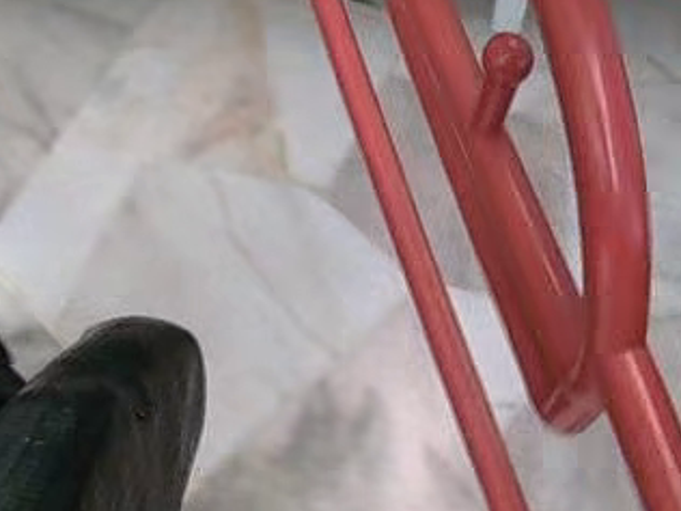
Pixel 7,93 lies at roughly 40 in from the camera.
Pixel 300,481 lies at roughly 33 in from the camera.
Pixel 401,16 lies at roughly 6 in from the camera.
